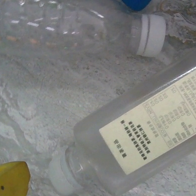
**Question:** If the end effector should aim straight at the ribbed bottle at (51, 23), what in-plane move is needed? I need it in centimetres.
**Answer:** left by 5.1, up by 6.1

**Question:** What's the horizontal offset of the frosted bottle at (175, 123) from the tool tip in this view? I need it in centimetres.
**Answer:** right by 3.0

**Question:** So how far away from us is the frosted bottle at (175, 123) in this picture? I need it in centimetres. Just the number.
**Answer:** 11.6

